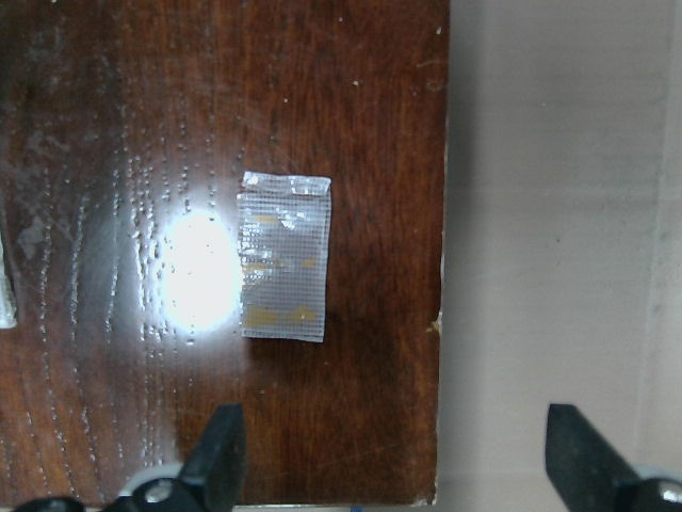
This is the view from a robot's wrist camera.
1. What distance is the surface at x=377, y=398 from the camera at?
That's 18.2 cm.
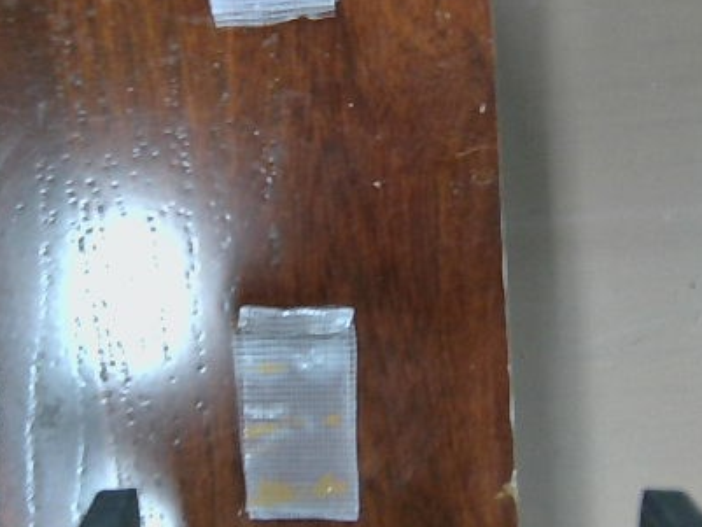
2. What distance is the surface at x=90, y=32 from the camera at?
That's 19.9 cm.
